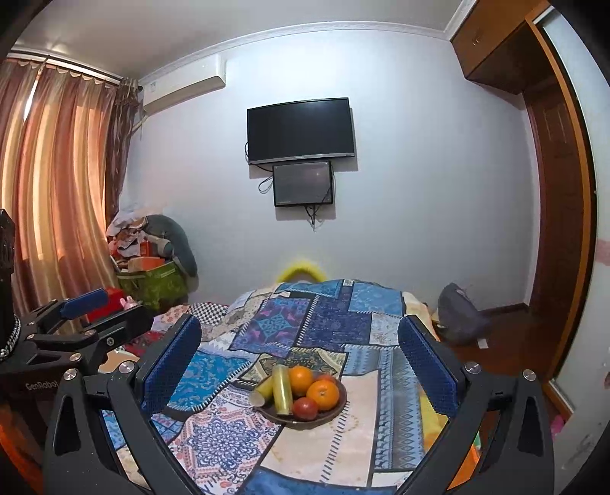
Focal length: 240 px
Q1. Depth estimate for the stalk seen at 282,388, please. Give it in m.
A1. Approximately 0.40 meters

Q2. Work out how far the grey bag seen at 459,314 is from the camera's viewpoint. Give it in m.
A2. Approximately 1.31 meters

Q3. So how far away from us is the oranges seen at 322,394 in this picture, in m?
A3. Approximately 0.39 meters

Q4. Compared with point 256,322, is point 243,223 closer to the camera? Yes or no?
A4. No

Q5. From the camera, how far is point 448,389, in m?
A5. Approximately 0.07 meters

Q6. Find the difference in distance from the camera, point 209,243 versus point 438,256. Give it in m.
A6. Approximately 0.25 meters

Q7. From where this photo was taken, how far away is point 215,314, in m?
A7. Approximately 1.10 meters

